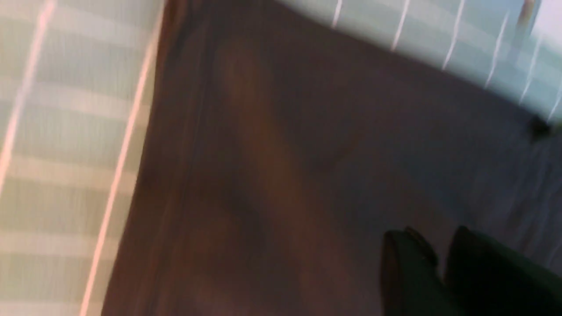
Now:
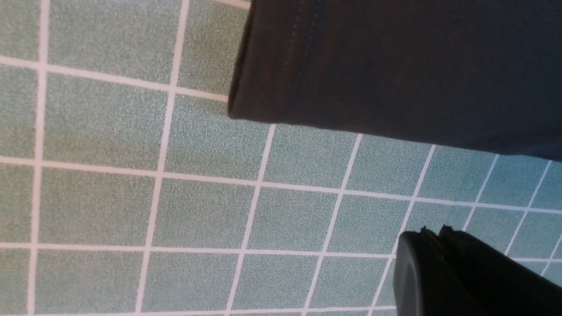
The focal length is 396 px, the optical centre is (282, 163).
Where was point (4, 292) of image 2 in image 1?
out of view
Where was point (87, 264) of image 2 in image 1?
out of view
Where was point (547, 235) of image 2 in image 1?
out of view
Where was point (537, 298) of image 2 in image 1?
on the gripper
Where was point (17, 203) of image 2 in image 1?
out of view
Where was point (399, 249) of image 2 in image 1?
on the gripper
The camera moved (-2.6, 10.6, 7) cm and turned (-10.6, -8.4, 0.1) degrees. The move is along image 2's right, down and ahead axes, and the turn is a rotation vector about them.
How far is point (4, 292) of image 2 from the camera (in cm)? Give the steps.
In image 1: out of view, so can't triangulate
Depth ≈ 17.8 cm
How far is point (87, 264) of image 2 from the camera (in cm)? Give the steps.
In image 1: out of view, so can't triangulate
Depth ≈ 18.6 cm
